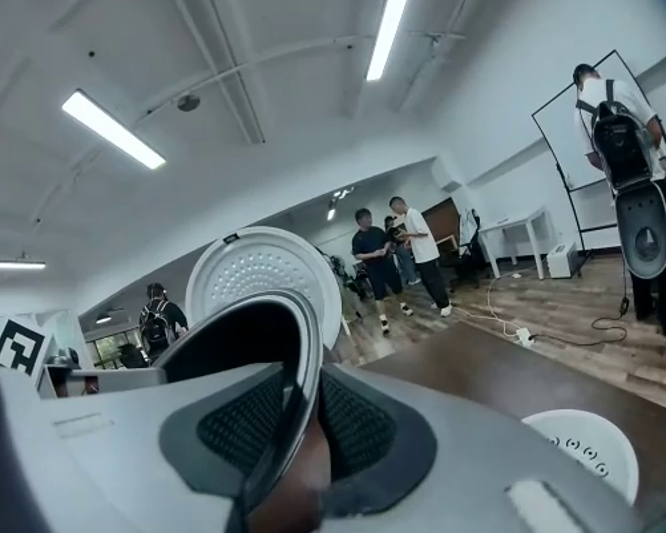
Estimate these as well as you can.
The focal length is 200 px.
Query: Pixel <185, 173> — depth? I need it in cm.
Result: 257.8
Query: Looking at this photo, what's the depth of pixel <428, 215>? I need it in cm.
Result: 416.0
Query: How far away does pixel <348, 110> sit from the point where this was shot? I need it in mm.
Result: 2795
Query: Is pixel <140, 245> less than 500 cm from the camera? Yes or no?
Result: Yes.
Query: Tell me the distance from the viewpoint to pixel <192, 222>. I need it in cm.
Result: 262.8
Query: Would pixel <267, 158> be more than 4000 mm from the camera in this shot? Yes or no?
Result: No.
